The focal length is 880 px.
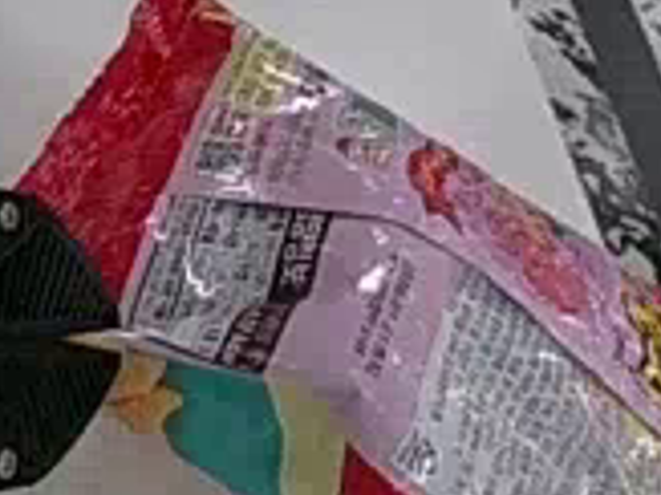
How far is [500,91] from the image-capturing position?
0.51m

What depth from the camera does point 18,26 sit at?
0.34m

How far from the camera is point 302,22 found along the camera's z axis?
437 millimetres

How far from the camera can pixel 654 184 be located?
7.093 ft

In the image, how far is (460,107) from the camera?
47.5 centimetres

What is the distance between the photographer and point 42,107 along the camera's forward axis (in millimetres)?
331

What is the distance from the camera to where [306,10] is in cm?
44.4

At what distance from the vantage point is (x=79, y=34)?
35.8 centimetres
